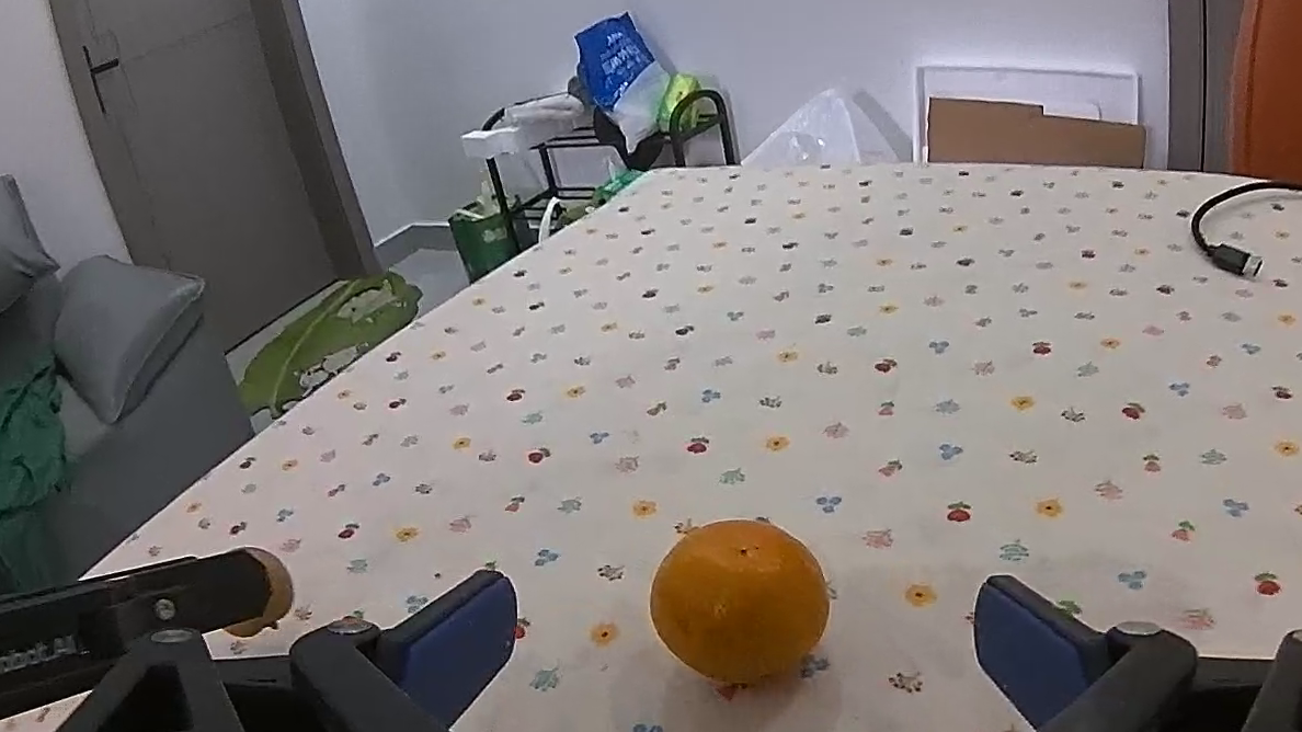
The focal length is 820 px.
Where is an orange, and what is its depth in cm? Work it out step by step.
Pixel: (740, 594)
Opposite edges: (650, 602), (827, 602)
Apparent size = 827 - 650 = 177 px
Actual size: about 4.0 cm
Distance = focal length * actual size / apparent size = 820 * 4.0 / 177 = 18.5 cm
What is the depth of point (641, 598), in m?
0.21
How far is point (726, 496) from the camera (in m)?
0.25
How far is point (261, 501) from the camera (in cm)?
28.1
